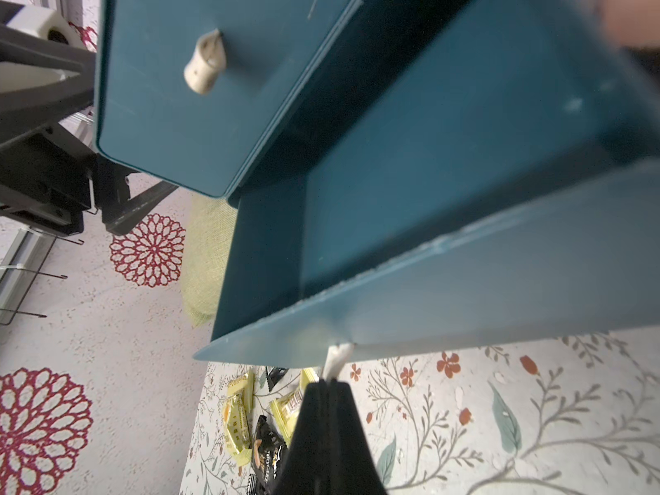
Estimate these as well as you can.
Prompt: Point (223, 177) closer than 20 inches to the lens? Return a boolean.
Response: true

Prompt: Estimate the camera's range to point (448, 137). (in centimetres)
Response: 11.7 centimetres.

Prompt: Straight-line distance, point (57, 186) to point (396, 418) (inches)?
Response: About 11.2 inches, straight-line.

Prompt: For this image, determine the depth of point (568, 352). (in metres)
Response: Approximately 0.144 metres.

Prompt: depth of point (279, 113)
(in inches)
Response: Close to 5.3 inches.

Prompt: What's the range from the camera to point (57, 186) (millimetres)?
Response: The camera is 183 millimetres from point (57, 186).

